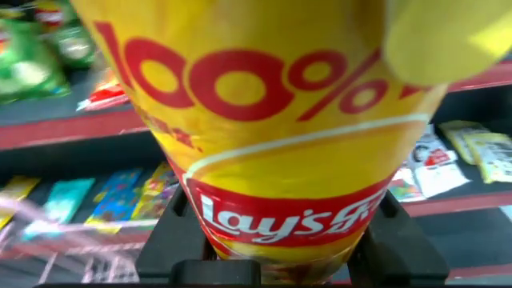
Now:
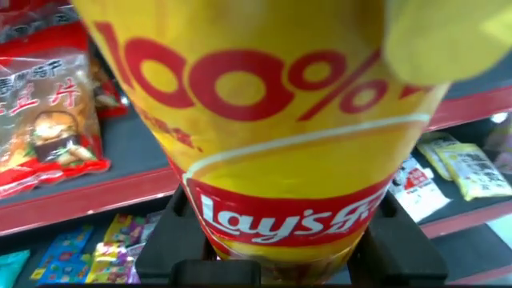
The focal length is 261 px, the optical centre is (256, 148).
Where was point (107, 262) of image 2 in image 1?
[153, 196]
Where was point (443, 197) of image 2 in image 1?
[463, 177]
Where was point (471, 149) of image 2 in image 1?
[501, 138]
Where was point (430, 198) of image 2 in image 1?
[449, 176]
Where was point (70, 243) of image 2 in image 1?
[125, 177]
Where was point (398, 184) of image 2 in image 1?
[419, 160]
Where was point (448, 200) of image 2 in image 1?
[467, 180]
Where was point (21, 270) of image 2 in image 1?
[87, 192]
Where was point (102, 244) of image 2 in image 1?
[150, 181]
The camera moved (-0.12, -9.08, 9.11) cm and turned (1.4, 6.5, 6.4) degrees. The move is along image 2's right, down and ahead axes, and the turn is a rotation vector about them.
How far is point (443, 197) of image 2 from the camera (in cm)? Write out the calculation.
In image 1: (463, 177)
Lens distortion: small
With the camera's turn undone = (463, 177) rotated by (-1.4, -6.5, -6.4) degrees = (421, 161)
Disparity in y = 161 - 197 = -36 px
Pixels from centre = 161 - 148 = 13 px
Depth = (focal length * move down - pixels from centre * move ahead) / disparity = (261 * (-9.08) - 13 * 9.11) / (-36) = (-2369.88 - 118.43) / (-36) = -2488.31 / (-36) = 69.1 cm
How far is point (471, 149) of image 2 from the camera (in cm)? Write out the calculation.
In image 1: (501, 138)
Lens distortion: small
With the camera's turn undone = (501, 138) rotated by (-1.4, -6.5, -6.4) degrees = (448, 122)
Disparity in y = 122 - 149 = -27 px
Pixels from centre = 122 - 148 = -26 px
Depth = (focal length * move down - pixels from centre * move ahead) / disparity = (261 * (-9.08) - (-26) * 9.11) / (-27) = (-2369.88 - (-236.86)) / (-27) = -2133.02 / (-27) = 79.0 cm
